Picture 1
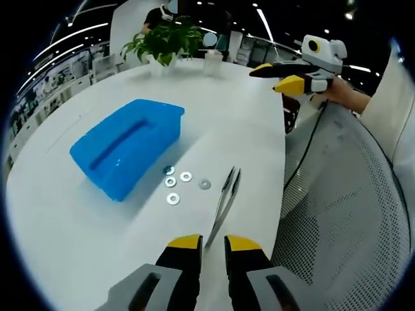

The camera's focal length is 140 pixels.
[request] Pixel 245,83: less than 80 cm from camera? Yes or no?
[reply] Yes.
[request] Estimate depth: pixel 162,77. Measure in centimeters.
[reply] 49.3 cm.
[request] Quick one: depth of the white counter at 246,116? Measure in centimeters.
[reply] 32.3 cm.
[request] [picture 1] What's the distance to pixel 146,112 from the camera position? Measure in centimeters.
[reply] 22.7 cm.
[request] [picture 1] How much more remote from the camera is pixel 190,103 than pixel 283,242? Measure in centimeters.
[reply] 14.9 cm.
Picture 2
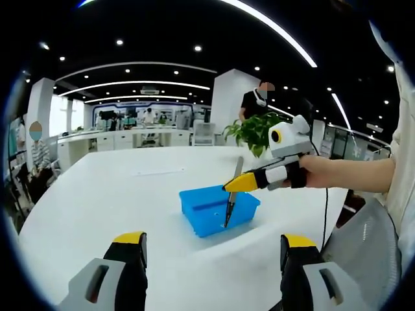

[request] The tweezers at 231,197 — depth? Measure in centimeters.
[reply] 21.3 cm.
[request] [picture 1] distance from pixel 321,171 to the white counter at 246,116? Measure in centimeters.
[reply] 21.9 cm.
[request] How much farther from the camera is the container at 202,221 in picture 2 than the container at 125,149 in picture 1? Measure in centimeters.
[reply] 4.3 cm.
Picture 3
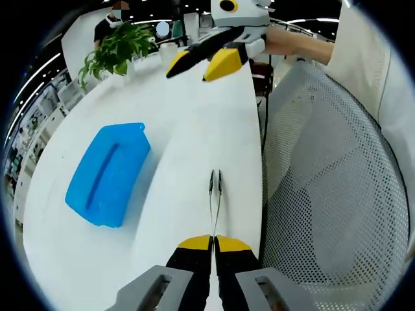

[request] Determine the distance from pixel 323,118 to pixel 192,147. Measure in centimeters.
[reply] 22.6 cm.
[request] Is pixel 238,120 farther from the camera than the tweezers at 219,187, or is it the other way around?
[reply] Pixel 238,120.
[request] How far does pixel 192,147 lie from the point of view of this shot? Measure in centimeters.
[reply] 22.8 cm.
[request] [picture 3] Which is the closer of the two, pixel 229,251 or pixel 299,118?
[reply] Pixel 229,251.
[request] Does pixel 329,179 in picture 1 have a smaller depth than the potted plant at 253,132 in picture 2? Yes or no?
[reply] Yes.
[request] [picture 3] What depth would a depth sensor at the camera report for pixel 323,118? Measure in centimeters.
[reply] 15.3 cm.
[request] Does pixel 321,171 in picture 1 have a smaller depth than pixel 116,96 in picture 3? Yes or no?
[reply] Yes.
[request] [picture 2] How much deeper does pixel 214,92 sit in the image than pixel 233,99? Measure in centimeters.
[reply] 60.0 cm.
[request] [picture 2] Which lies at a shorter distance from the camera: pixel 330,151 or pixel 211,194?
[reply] Pixel 211,194.
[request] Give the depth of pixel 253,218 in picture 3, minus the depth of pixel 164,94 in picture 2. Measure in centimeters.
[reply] -420.3 cm.
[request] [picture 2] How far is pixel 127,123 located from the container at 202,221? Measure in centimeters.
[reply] 532.2 cm.
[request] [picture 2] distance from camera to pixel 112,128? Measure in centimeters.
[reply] 383.1 cm.
